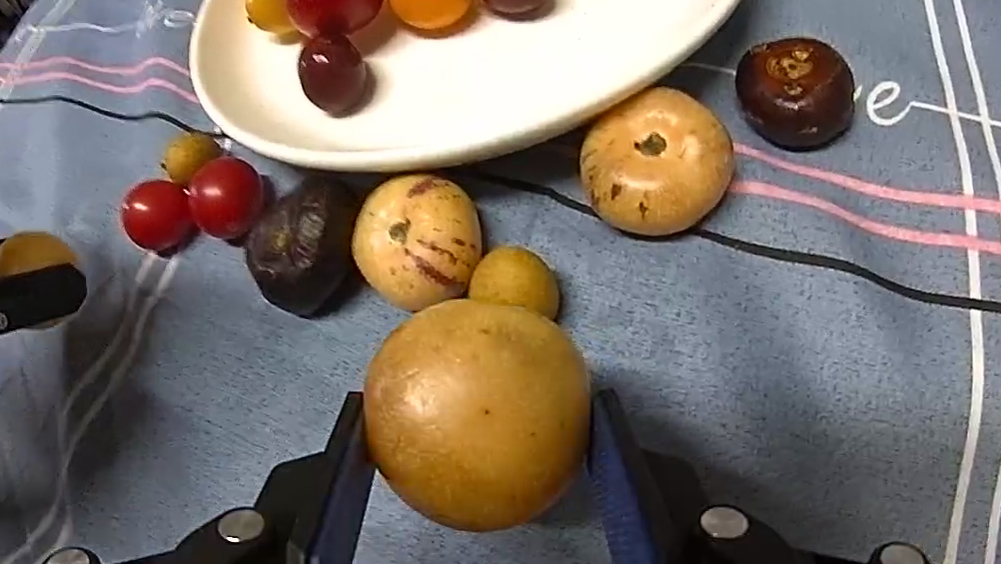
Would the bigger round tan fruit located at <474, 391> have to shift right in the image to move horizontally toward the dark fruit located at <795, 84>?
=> yes
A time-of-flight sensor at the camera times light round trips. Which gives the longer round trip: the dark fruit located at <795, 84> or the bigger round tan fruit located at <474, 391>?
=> the dark fruit
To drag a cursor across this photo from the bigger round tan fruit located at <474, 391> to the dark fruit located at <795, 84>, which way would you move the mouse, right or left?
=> right
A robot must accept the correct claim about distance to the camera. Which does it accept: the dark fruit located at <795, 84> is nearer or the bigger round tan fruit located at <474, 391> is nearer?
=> the bigger round tan fruit is nearer
